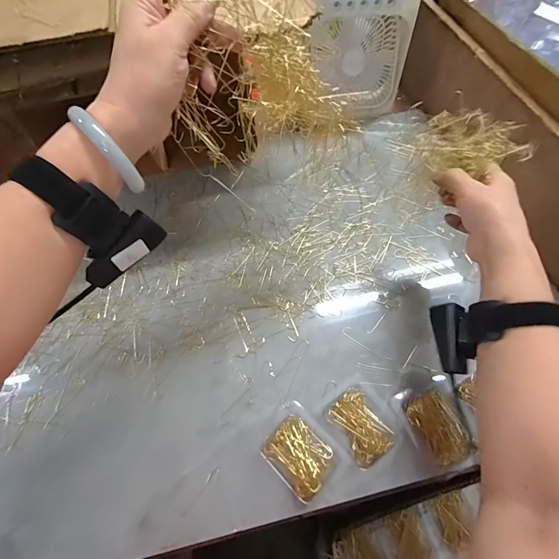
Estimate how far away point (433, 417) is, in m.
0.366
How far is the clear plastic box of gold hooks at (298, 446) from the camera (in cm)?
37.1
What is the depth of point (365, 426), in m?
0.373
